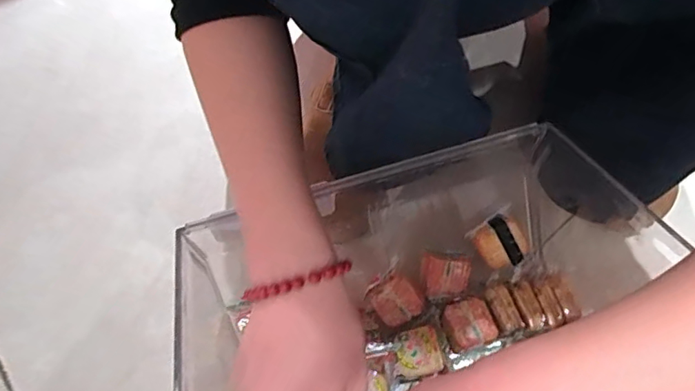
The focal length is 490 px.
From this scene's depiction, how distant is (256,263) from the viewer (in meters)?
0.299

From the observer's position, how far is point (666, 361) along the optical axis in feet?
0.676

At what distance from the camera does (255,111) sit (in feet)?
1.051

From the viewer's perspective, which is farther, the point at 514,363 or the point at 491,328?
the point at 491,328

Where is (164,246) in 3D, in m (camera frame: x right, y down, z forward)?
(-0.185, 0.051, 0.498)

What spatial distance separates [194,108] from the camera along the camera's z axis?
572 mm

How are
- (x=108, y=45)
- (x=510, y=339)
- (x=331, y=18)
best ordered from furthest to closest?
(x=108, y=45), (x=510, y=339), (x=331, y=18)

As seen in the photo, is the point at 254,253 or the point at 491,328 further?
the point at 491,328

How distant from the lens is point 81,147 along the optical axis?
1.807 feet

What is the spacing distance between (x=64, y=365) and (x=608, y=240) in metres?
0.517

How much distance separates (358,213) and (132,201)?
0.253 m

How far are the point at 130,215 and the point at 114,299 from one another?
0.086 meters

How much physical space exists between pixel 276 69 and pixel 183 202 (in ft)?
0.800

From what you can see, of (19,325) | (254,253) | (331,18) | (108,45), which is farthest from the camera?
(108,45)

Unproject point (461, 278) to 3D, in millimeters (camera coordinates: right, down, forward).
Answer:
(102, 74, 441)

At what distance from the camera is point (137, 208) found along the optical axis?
512 mm

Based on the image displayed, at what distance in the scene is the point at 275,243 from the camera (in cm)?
30.1

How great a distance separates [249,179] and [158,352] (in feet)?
0.763

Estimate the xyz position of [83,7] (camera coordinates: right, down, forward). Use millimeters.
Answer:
(-349, -250, 654)

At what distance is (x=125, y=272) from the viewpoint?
18.92 inches

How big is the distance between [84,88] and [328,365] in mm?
497

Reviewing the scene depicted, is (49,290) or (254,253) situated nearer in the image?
(254,253)

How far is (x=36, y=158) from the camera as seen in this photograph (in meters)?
0.548
